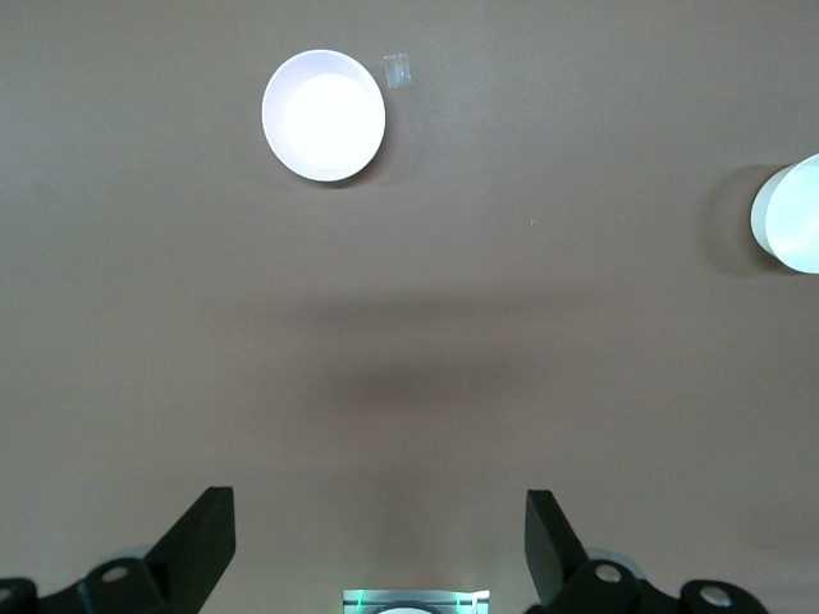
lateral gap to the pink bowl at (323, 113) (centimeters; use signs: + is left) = +8.4
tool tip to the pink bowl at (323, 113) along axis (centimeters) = 36.8
